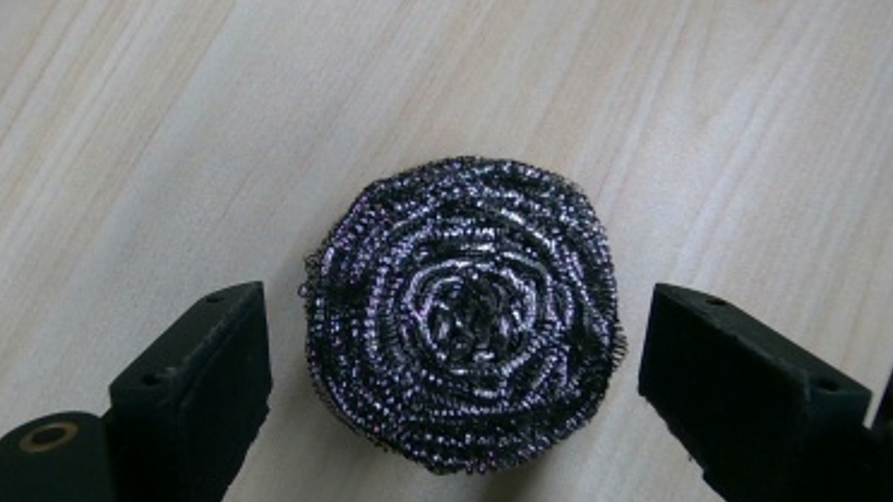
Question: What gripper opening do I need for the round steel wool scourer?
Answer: 2.1 inches

